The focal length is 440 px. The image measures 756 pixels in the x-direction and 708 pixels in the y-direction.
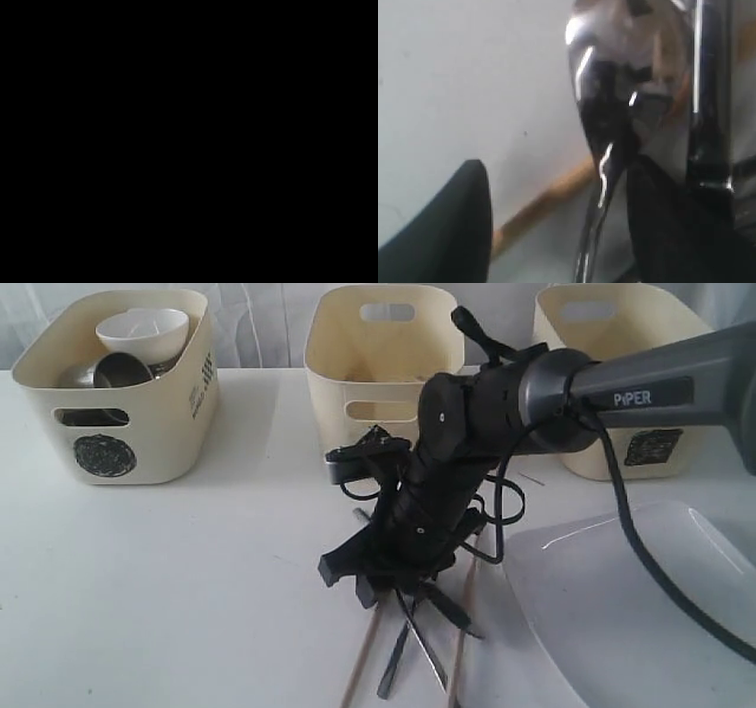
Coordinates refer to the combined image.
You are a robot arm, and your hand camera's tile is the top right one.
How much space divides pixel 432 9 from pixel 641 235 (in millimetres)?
86

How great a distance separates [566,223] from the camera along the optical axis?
0.437 feet

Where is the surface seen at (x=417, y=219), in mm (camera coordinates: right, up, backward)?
(-32, -17, -94)

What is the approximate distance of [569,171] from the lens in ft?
0.432

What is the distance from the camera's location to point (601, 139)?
0.377 ft

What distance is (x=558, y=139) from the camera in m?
0.129

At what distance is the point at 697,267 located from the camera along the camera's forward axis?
0.269 ft

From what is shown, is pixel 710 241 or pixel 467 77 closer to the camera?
pixel 710 241

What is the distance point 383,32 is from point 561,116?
6.0 centimetres

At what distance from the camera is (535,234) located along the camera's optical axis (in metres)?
0.136

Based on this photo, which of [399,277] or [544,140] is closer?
[399,277]

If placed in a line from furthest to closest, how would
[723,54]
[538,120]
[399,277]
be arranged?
1. [538,120]
2. [723,54]
3. [399,277]

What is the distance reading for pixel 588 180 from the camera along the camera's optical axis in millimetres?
128

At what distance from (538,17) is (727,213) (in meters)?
0.072

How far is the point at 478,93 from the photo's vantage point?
0.132 meters

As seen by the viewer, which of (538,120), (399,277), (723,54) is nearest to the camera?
(399,277)

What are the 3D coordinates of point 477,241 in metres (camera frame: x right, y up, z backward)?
(-0.023, -0.026, -0.118)

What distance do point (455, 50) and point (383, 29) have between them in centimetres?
2.4

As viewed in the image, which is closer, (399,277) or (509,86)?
(399,277)

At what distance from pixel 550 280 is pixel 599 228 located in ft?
0.081

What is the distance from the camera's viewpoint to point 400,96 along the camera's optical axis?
0.444ft

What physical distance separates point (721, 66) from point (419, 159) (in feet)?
0.306

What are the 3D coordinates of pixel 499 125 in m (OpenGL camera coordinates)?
(-0.020, 0.005, -0.133)
